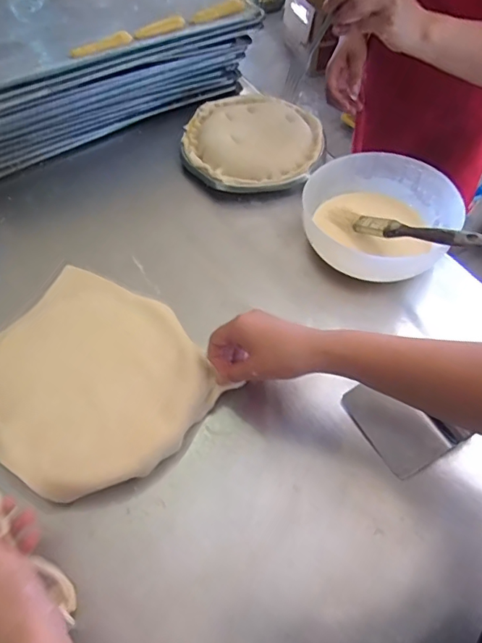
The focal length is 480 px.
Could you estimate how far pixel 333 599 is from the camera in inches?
15.89

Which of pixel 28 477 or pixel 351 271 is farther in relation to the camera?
pixel 351 271

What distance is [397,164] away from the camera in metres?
0.621

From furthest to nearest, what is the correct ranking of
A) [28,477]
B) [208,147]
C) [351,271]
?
[208,147]
[351,271]
[28,477]

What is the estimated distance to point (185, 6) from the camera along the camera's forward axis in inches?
29.69

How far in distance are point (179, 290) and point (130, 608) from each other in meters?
0.326

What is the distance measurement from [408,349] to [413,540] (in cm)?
17.6

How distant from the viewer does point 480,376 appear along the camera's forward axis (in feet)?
1.168

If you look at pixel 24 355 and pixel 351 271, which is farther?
pixel 351 271

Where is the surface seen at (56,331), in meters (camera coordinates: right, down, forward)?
(-0.186, 0.011, 0.488)

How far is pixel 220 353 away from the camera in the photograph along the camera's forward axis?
1.550ft

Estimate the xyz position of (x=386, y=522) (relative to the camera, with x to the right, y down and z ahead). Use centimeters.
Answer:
(13.0, 17.9, 43.2)

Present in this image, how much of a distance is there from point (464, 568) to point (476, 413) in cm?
14.2

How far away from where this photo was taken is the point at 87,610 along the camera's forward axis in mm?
388

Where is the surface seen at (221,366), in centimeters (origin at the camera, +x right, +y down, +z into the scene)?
(-1.9, 4.4, 47.3)

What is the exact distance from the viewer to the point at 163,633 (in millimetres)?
390

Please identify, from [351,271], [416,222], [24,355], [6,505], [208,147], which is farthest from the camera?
[208,147]

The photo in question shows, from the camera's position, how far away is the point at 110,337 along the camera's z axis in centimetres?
49.1

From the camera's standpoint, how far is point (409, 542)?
0.421m

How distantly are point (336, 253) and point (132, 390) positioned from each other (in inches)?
10.65

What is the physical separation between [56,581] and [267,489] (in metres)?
0.189

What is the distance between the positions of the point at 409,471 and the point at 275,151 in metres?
0.452

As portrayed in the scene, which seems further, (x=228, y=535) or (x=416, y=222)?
(x=416, y=222)
